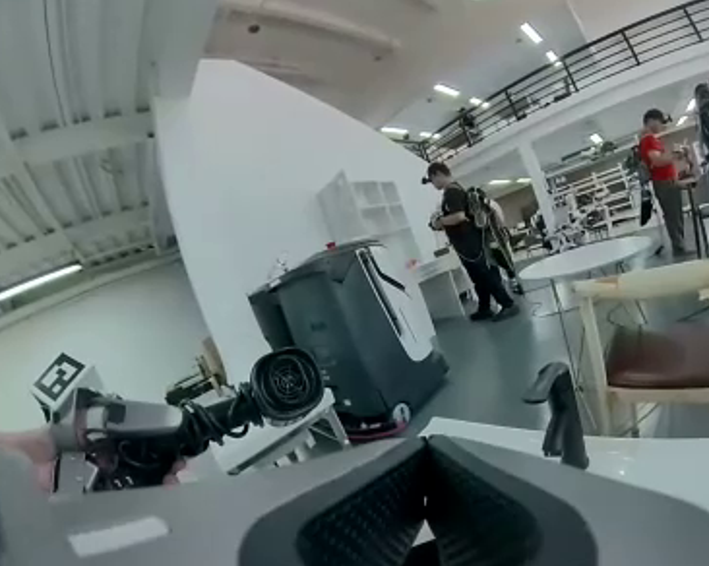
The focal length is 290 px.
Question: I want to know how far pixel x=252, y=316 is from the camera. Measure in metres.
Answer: 1.82

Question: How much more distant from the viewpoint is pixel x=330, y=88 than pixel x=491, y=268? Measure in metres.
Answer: 3.71

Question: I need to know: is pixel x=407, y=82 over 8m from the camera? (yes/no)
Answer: no

